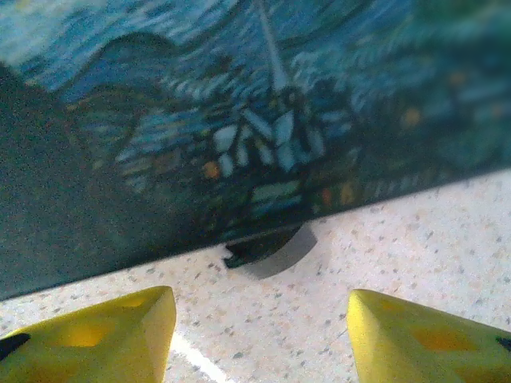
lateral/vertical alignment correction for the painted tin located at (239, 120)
left: 0.4 centimeters; up: 5.9 centimeters

